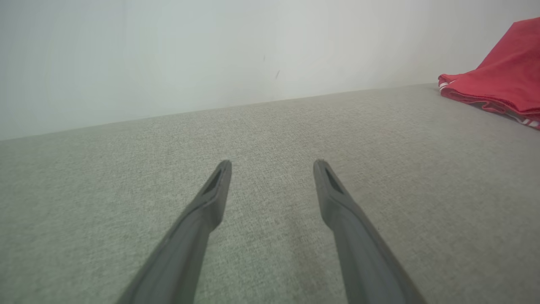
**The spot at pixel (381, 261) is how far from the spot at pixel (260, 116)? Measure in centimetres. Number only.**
21.1

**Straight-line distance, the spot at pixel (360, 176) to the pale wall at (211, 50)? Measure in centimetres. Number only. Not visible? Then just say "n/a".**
36.3

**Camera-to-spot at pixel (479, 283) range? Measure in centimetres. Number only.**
10.1

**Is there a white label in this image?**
no

